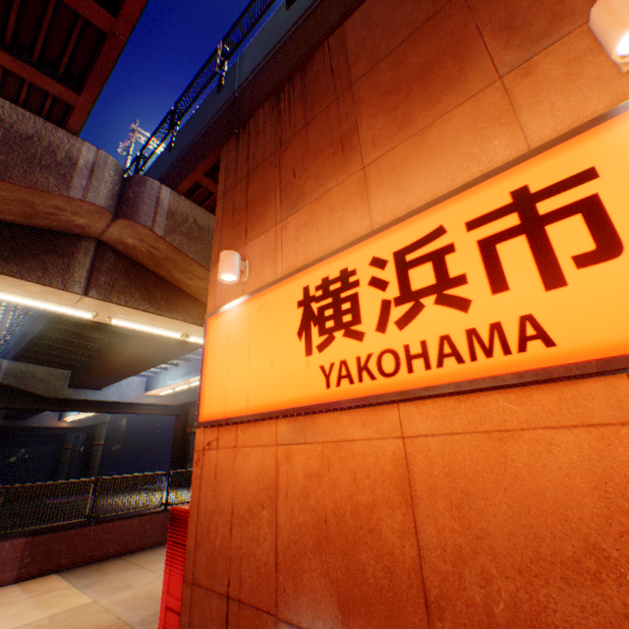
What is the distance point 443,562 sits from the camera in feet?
7.22

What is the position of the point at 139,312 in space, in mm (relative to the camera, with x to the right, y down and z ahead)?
(-4558, -64, 8172)

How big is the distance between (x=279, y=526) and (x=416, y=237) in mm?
3135

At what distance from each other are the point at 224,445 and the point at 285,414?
4.49ft

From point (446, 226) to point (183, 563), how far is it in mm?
5306

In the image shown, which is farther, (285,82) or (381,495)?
(285,82)

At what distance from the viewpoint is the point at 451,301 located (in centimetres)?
246

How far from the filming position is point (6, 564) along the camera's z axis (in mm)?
7762

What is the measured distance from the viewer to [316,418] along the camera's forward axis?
3.25 metres

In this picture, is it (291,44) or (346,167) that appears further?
(291,44)

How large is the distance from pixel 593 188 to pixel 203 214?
335 inches

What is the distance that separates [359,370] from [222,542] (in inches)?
108

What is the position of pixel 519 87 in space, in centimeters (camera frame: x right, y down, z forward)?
(180, -199, 276)

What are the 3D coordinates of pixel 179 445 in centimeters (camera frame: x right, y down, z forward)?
(-1260, 1223, 2931)

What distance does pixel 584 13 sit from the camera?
256 centimetres

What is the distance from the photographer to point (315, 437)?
319 cm

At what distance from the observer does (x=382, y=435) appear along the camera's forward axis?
273cm

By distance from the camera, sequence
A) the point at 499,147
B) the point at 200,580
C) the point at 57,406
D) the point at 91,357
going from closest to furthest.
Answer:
the point at 499,147
the point at 200,580
the point at 91,357
the point at 57,406

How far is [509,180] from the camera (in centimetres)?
241

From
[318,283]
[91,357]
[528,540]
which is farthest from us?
[91,357]

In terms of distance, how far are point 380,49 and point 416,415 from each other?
460 cm

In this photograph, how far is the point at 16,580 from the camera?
781 centimetres

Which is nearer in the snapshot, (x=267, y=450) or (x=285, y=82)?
(x=267, y=450)
